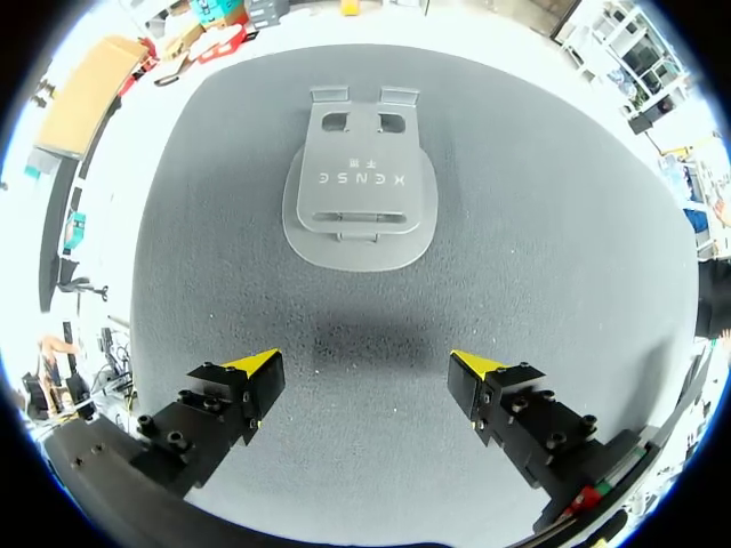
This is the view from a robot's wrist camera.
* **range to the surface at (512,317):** 12.0 cm.
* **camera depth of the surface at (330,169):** 10.7 cm.
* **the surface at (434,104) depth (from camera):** 13.0 cm.
